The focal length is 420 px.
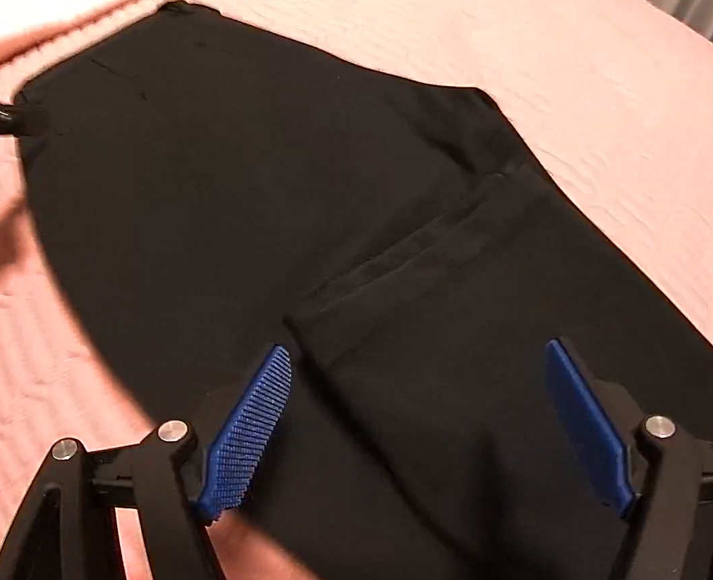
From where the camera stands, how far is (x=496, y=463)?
5.95 inches

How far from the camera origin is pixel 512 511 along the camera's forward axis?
0.471 ft

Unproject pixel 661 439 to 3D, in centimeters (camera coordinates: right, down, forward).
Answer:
(5.7, 3.2, 6.1)

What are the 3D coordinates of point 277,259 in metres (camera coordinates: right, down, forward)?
(-0.036, -0.013, 0.186)

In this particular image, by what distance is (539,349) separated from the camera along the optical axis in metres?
0.17

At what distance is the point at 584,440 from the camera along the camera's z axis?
0.269 ft

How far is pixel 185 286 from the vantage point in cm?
17.9

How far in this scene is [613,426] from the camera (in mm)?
71

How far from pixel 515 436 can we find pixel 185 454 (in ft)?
0.42

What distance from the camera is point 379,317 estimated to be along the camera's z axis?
17.2 cm

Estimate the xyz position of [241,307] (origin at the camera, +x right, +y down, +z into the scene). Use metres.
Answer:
(-0.050, 0.008, 0.176)

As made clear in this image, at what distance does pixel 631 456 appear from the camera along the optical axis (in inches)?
2.45

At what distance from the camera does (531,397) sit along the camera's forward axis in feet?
0.52

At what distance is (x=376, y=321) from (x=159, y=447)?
0.365 feet

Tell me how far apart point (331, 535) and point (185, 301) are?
0.12 meters

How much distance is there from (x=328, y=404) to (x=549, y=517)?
0.10 metres
